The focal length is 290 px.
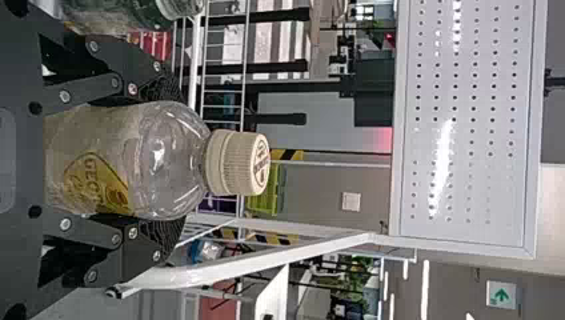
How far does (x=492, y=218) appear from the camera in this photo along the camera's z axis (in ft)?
1.321

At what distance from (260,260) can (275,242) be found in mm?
1883

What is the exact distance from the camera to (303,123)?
5.566 feet

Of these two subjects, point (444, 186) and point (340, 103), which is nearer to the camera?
point (444, 186)

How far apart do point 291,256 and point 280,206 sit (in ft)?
5.307

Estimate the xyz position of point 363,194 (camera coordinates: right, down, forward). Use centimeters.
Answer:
(53.6, 24.8, 203.4)

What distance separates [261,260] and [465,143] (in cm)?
32.9

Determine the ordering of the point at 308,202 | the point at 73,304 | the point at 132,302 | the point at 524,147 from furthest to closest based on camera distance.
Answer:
the point at 308,202
the point at 132,302
the point at 73,304
the point at 524,147

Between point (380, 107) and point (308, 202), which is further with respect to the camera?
point (308, 202)

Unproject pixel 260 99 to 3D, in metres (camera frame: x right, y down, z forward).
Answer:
(-0.214, -0.483, 2.354)

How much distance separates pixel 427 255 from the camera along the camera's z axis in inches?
74.34

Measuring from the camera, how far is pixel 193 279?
0.789ft

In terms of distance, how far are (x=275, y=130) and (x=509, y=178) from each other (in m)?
1.928

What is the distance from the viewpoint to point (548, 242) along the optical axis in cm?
175.5

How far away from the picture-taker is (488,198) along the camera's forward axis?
405 mm

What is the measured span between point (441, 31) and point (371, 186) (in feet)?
5.517

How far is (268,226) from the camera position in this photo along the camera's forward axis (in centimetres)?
47.6

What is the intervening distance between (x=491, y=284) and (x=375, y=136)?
179.9 cm

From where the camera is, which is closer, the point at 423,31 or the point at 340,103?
the point at 423,31

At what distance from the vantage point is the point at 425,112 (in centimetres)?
42.3

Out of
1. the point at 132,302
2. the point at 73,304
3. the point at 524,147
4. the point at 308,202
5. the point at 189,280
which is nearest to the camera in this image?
the point at 189,280

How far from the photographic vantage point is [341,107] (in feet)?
7.074

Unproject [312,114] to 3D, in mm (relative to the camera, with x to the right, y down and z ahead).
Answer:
(195, -341, 2210)
